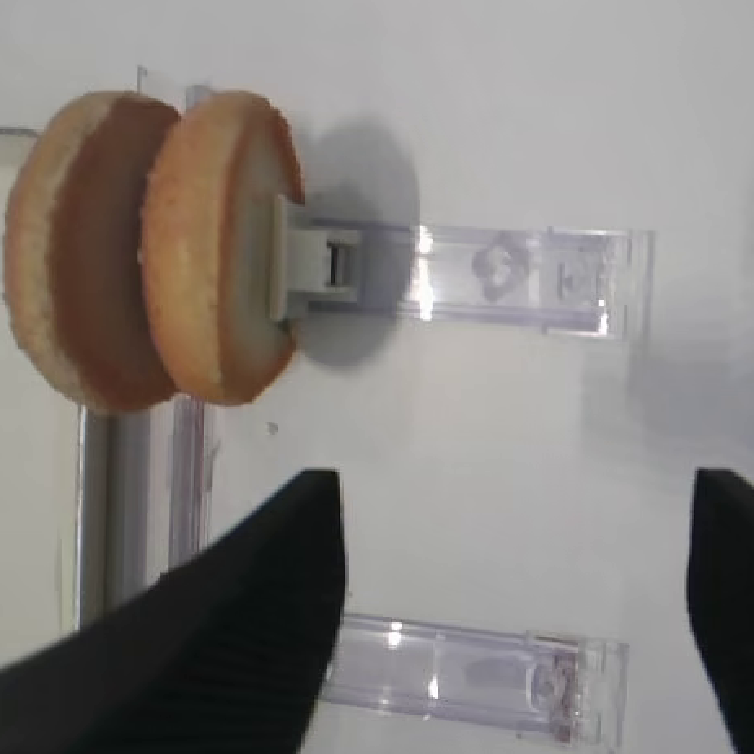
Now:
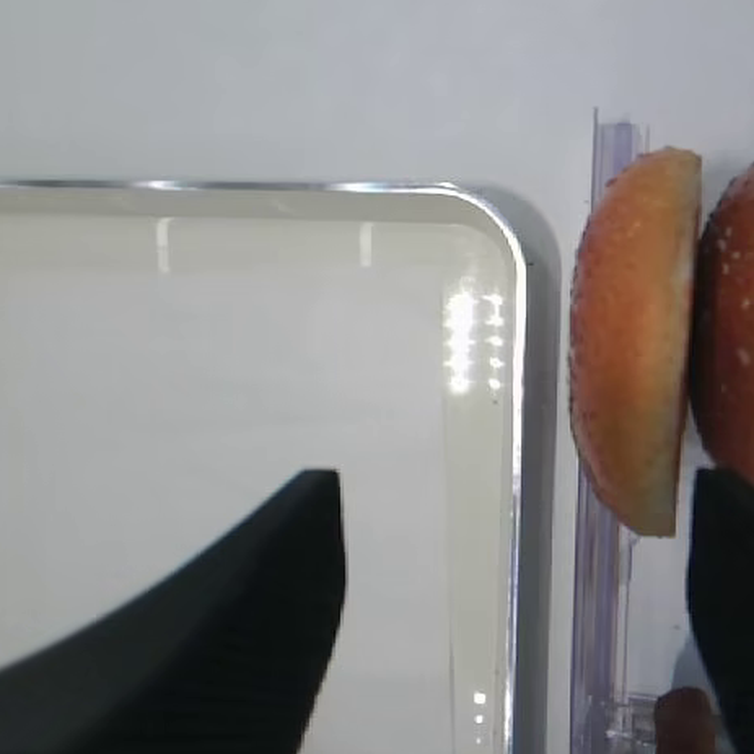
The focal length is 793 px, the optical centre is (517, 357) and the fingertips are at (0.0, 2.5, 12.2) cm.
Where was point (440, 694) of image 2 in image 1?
[49, 590]
